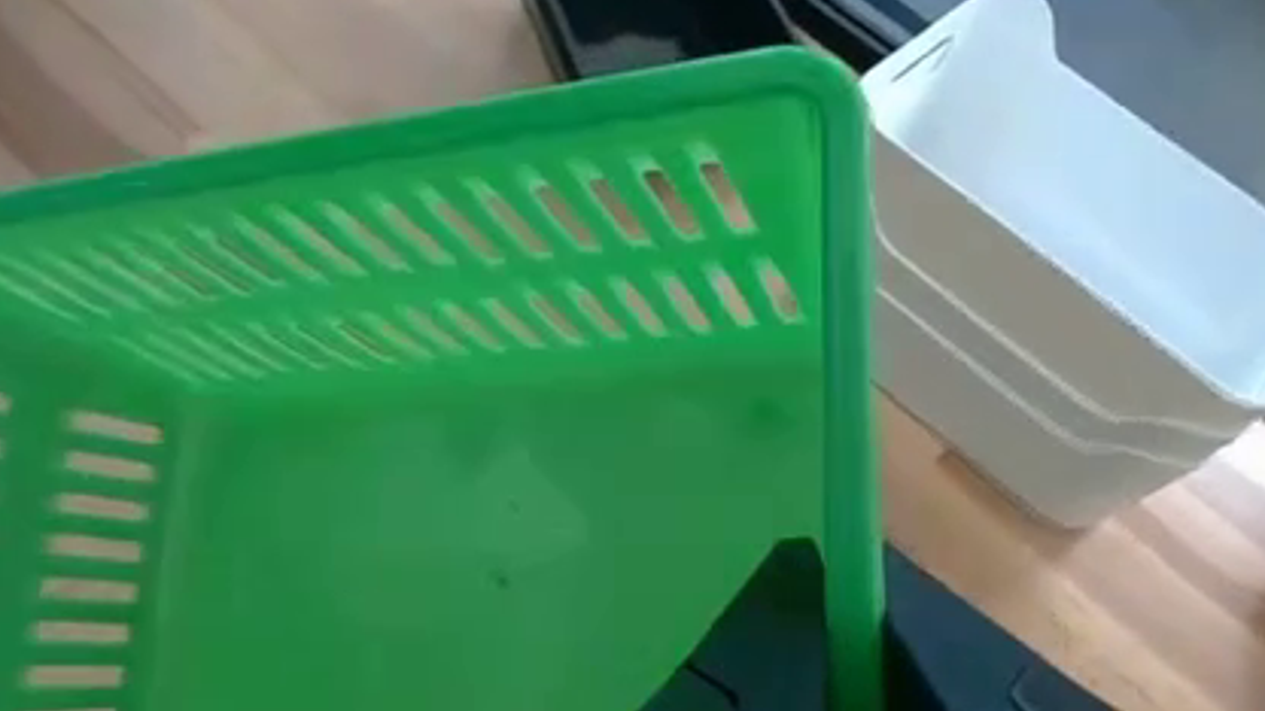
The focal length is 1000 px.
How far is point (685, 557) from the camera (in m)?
0.165
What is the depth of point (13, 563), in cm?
16.7
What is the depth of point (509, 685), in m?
0.166
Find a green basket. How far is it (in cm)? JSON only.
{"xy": [308, 442], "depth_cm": 18.9}
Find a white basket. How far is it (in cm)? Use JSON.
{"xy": [1132, 347], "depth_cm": 34.9}
